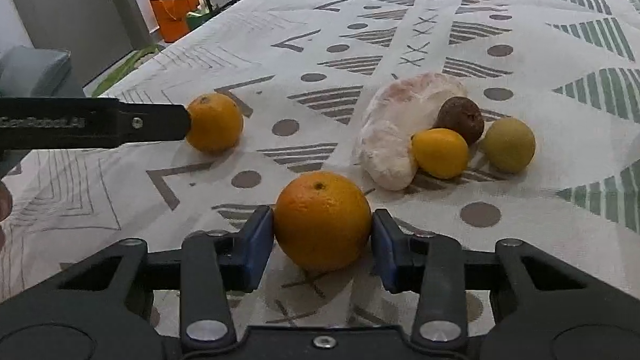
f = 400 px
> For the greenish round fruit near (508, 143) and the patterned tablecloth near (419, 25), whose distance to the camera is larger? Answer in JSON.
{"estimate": "patterned tablecloth"}
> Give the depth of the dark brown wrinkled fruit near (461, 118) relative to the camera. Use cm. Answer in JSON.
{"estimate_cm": 19.5}
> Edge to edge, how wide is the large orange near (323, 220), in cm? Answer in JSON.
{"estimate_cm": 3.6}
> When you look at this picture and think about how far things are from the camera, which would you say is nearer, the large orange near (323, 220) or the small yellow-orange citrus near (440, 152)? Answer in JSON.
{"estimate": "large orange"}
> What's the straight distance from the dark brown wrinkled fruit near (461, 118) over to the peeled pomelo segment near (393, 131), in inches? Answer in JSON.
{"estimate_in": 1.4}
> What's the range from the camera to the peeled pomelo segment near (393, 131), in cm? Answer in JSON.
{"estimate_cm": 20.5}
